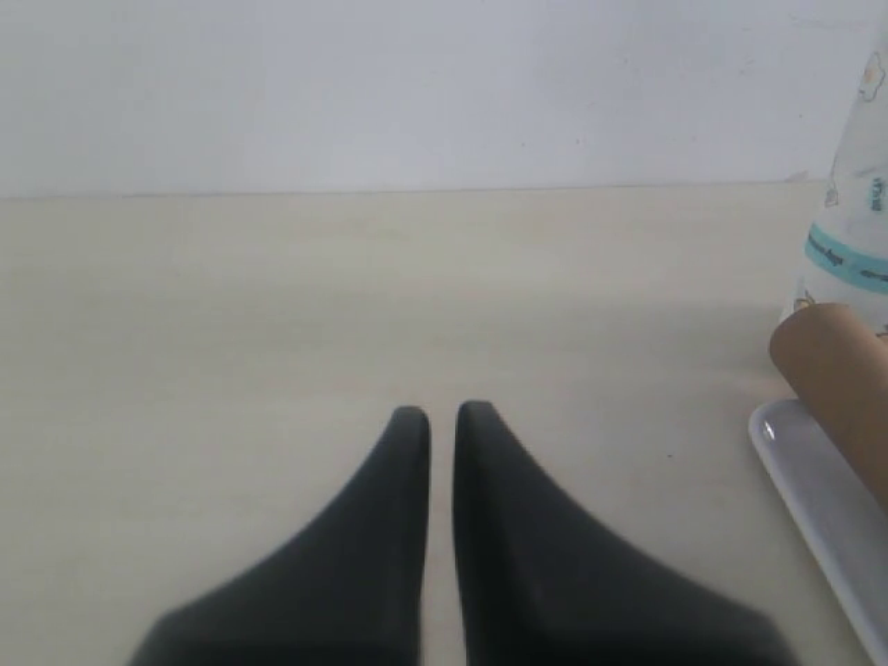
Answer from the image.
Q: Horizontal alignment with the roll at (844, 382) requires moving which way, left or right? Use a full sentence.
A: With respect to the fingers, the roll at (844, 382) is located on the right.
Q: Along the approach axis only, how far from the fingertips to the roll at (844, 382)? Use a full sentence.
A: The forward distance from the fingertips along the gripper's pointing direction to the roll at (844, 382) is 19.6 cm.
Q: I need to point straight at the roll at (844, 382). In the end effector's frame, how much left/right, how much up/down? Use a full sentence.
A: The alignment correction needed for the roll at (844, 382) in the gripper's own frame is 19.2 cm to the right and 8.0 cm down.
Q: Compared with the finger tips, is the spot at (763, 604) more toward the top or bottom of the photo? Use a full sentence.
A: The spot at (763, 604) is nearer the bottom of the photo than the finger tips.
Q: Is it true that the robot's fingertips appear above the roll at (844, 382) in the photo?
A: No.
